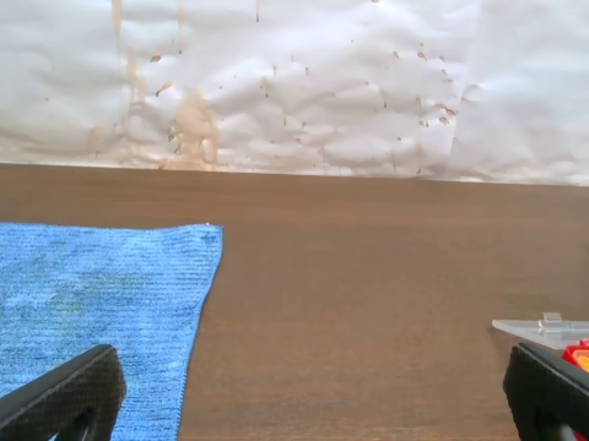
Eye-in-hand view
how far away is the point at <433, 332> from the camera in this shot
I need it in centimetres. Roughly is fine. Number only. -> 34
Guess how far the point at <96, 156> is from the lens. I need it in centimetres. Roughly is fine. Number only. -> 60
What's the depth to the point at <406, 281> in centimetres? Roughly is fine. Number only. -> 40
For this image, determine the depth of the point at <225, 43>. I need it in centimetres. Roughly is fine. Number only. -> 54
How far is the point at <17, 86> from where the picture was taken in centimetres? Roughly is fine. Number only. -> 55
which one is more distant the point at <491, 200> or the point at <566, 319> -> point at <491, 200>
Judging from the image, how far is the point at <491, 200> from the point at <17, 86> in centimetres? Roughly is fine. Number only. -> 69
